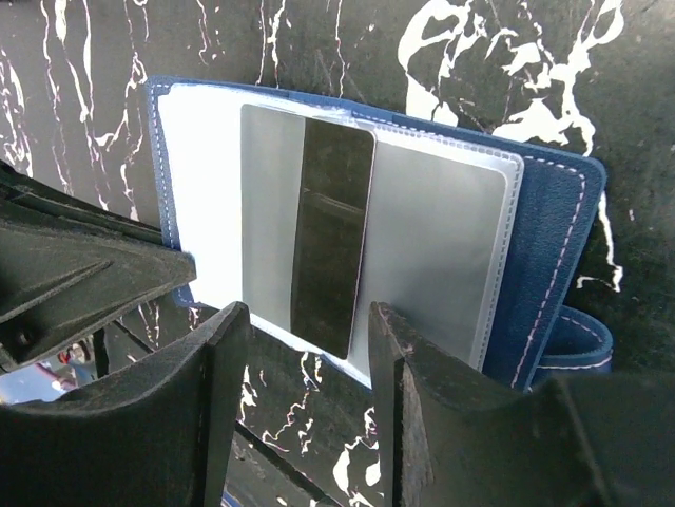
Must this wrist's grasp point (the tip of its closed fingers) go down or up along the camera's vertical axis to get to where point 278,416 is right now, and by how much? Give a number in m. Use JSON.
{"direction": "down", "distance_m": 0.063}

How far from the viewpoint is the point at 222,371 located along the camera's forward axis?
0.11 m

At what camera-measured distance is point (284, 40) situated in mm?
157

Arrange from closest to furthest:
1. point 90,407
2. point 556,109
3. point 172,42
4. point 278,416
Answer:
point 90,407 → point 556,109 → point 172,42 → point 278,416

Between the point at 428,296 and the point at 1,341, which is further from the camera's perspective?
the point at 1,341

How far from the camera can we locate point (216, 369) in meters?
0.10

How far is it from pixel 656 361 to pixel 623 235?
0.113ft

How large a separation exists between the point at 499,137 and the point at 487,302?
0.04 meters

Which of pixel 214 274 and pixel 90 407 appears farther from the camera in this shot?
pixel 214 274

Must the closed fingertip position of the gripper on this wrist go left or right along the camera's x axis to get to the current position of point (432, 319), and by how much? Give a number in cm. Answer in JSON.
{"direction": "right", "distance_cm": 3.9}

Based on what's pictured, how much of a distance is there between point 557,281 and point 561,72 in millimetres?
51

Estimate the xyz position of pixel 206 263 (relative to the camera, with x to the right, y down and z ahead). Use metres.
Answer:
(-0.056, 0.004, 0.195)

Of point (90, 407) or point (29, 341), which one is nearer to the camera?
point (90, 407)

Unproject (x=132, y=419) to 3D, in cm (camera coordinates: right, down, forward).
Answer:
(-2.7, 2.2, 6.0)

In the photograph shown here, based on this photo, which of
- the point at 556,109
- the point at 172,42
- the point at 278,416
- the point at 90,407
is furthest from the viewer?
the point at 278,416

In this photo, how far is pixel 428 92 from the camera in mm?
132

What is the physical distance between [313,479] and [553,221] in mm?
181

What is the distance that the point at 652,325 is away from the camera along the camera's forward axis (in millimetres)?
115

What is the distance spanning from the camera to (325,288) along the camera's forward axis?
0.16m

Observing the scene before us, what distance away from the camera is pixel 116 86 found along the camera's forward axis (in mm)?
227

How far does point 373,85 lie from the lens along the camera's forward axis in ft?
0.47

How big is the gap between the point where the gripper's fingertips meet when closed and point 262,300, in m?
0.04

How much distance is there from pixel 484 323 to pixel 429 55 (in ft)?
0.25

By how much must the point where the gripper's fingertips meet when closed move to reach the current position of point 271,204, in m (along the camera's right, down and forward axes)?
(-0.013, -0.037, 0.016)

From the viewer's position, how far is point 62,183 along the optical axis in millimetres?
300

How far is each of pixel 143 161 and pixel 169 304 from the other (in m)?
0.08

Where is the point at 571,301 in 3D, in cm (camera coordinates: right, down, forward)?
(6.4, 1.3, 12.6)
